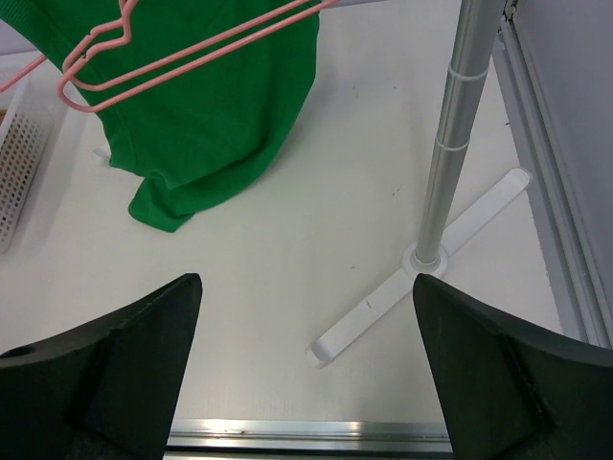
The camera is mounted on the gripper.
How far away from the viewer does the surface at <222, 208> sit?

Approximately 569 mm

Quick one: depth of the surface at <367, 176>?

Approximately 554 mm

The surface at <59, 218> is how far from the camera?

Approximately 608 mm

